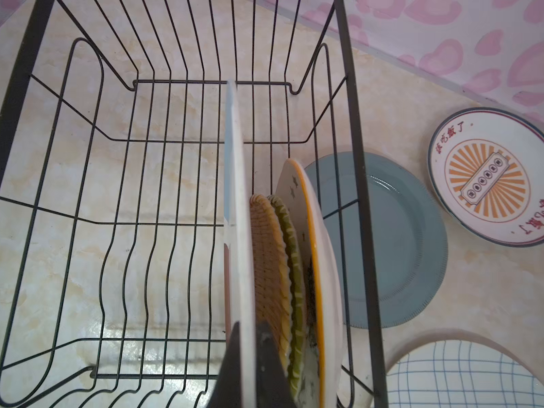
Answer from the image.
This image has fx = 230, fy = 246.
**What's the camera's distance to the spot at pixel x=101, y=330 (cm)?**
around 27.2 cm

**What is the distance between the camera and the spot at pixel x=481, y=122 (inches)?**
around 15.5 in

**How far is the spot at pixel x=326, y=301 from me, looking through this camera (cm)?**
around 11.3 cm

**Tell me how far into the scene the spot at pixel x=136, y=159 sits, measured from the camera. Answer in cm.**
around 32.9 cm

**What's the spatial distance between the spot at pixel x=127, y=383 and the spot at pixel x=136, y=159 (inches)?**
around 11.0 in

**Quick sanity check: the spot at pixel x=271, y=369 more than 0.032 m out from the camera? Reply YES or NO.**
YES

